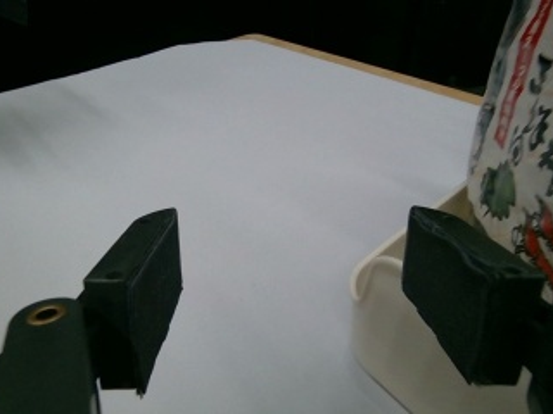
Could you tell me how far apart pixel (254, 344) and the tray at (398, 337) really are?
8.6 cm
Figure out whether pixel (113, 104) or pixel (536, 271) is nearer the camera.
Pixel (536, 271)
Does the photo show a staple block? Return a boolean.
False
